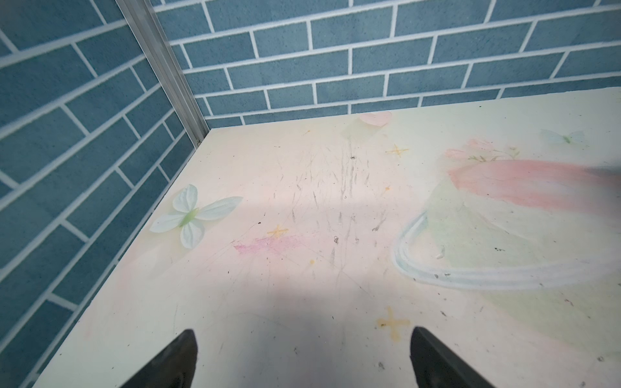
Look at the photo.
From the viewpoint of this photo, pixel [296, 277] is 20.4 centimetres away.
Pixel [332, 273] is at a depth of 20.1 centimetres.
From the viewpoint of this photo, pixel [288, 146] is 35.0 centimetres away.
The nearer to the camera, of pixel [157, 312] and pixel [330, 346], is pixel [330, 346].
